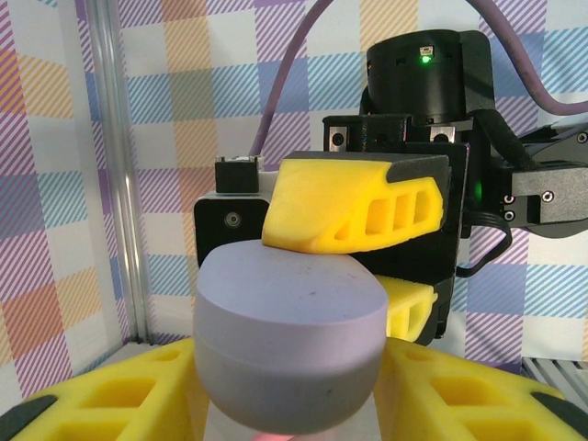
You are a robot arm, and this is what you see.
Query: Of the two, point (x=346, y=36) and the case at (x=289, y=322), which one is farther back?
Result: point (x=346, y=36)
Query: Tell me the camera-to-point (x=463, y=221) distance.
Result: 18.3 cm
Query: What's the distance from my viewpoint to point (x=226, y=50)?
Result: 63.6 cm
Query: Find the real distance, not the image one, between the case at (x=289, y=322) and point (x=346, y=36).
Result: 62.2 cm
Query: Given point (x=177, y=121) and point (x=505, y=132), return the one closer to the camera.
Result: point (x=505, y=132)
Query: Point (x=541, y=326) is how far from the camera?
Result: 59.0 cm
